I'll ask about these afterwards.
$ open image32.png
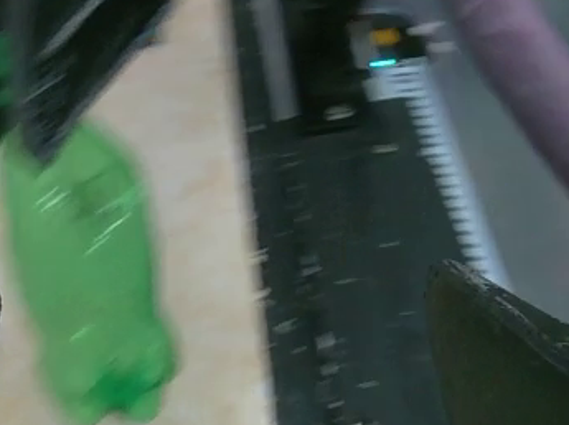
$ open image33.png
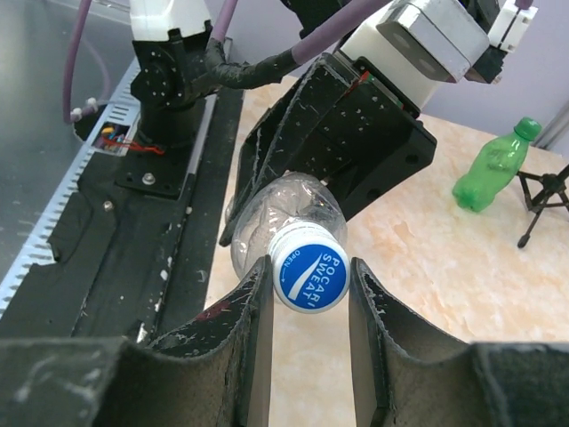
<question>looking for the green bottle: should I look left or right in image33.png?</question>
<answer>right</answer>
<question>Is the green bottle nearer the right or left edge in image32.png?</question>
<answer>left</answer>
